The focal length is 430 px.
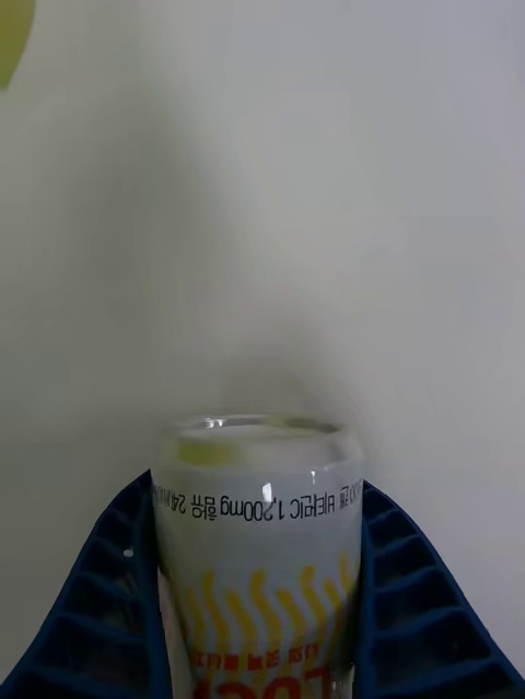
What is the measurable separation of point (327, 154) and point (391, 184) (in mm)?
25

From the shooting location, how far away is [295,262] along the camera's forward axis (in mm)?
145

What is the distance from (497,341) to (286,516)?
10.9 centimetres

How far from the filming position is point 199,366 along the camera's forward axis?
139mm

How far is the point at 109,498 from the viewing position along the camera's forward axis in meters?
0.133

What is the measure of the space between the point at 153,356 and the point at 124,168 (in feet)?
0.206

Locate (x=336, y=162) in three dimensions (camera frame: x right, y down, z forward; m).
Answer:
(0.026, -0.066, 0.149)

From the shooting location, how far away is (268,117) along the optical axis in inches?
5.78

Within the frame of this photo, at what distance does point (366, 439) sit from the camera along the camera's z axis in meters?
0.144

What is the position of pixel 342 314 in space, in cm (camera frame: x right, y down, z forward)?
(2.8, -1.2, 14.5)

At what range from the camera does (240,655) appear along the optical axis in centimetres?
8.5

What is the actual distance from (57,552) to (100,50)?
163mm

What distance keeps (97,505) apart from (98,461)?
0.53 inches

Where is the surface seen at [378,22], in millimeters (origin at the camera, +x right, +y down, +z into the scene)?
(43, -119, 154)

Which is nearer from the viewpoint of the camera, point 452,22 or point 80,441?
point 80,441

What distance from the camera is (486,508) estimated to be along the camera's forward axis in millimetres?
147

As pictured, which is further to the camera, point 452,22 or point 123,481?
point 452,22

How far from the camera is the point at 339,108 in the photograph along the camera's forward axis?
0.492ft

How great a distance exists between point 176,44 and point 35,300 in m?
0.099

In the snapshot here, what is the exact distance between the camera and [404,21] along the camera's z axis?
155mm
